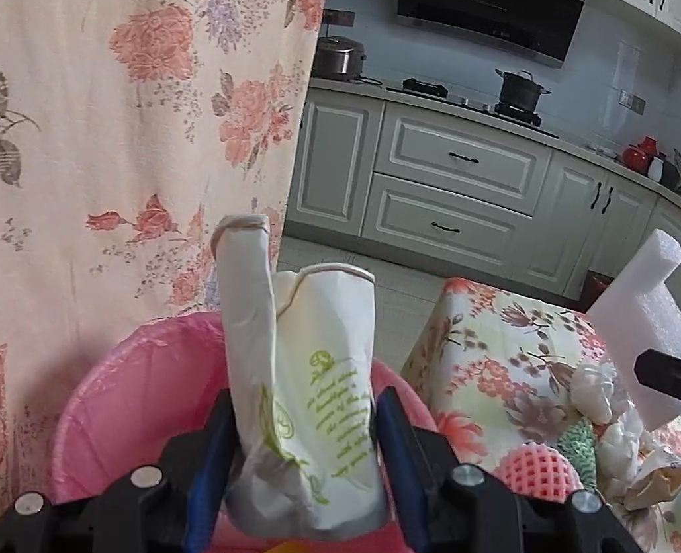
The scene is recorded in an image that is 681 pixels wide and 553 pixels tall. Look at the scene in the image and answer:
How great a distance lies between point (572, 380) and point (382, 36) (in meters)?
2.097

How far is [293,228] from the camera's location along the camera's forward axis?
198.9 cm

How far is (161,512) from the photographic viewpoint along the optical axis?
66mm

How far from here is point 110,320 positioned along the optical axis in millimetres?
317

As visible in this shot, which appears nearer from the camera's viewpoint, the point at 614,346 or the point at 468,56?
the point at 614,346

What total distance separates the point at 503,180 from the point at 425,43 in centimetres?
90.3

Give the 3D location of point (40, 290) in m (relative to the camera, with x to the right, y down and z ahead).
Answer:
(-0.210, 0.007, 0.231)

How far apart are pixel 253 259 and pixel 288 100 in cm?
53.4

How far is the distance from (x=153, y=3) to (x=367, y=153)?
1.554 m

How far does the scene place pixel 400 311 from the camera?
163.8 centimetres

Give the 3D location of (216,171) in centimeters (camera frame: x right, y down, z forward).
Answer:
(-13.8, -12.0, 43.6)

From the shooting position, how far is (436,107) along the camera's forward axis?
1.561m

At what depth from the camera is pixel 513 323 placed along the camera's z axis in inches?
20.19

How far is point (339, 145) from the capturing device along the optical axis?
1.744 m

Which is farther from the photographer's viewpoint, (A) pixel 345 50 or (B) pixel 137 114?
(A) pixel 345 50

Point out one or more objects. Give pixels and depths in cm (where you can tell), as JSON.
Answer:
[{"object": "pink foam net", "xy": [542, 467]}, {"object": "green-striped wrapper", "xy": [582, 440], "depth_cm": 30.8}, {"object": "crumpled white paper bag", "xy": [310, 394], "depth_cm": 10.6}, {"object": "pink-lined trash bin", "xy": [125, 381], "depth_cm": 25.8}, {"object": "floral cloth", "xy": [502, 341], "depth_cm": 47.4}]

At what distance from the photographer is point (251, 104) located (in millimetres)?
467
